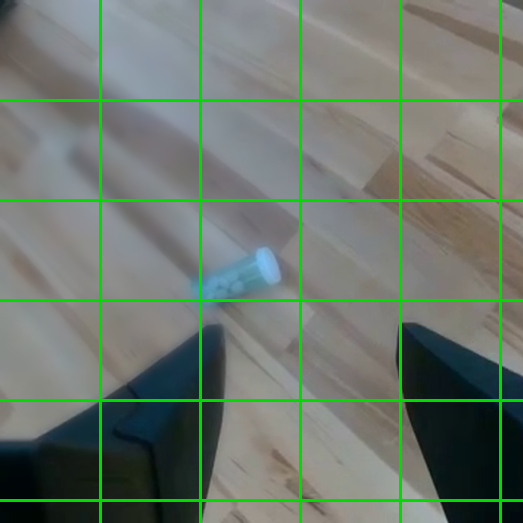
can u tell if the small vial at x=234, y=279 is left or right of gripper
Left
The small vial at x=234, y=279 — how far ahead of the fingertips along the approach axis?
~21.8 centimetres
